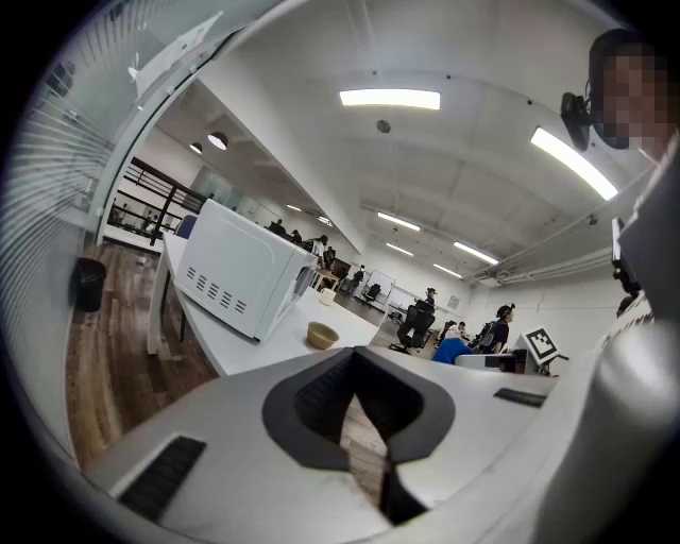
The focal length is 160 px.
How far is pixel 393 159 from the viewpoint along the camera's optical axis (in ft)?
9.497

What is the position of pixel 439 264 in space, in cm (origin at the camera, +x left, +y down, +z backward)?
(-345.2, -15.9, -551.9)

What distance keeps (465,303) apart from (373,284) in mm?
3844

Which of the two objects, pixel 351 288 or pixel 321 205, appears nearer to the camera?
pixel 321 205

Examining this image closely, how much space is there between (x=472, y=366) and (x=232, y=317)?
465 mm

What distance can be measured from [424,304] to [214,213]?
309.2cm

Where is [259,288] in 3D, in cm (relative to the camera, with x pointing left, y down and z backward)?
(18.6, 4.3, -31.4)

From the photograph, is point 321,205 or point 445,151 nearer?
point 445,151

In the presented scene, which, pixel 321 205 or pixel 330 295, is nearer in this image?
pixel 330 295

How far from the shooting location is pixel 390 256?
5607 mm

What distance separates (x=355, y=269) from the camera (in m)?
5.575

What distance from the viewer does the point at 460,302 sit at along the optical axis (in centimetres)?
539.8

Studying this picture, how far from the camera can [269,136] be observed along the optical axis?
1.902 meters

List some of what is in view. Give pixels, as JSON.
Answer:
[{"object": "bowl", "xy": [322, 336]}]

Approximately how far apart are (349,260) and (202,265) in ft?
17.478

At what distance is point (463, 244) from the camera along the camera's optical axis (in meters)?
3.380

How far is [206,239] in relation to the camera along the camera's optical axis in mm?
294

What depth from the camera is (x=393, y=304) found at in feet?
17.751
